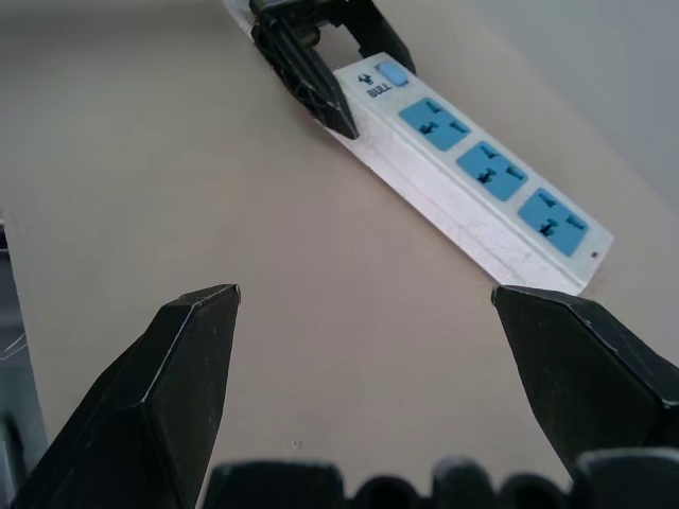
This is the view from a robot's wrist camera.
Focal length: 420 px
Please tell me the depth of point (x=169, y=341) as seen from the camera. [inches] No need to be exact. ~3 in.
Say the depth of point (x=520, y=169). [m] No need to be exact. ~0.26 m.
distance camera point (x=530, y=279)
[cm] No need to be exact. ~24 cm.
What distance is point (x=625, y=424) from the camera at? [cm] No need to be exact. ~6 cm.
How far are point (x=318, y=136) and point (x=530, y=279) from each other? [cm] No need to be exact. ~16 cm.
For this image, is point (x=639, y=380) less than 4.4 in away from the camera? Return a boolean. True
